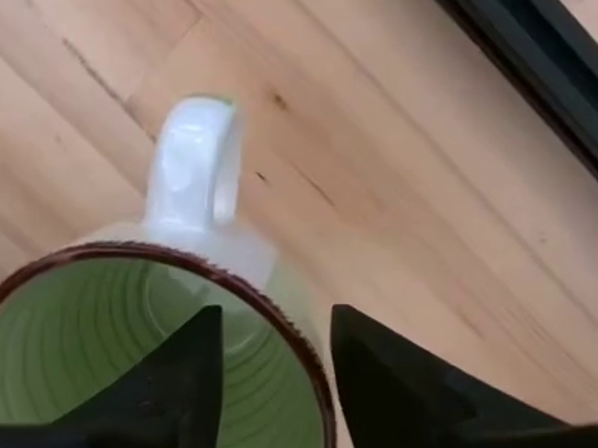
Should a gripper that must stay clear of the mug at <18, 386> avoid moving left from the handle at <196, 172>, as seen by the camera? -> yes
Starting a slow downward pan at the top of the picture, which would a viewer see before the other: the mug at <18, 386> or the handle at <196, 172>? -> the handle
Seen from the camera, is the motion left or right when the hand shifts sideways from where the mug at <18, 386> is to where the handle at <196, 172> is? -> right
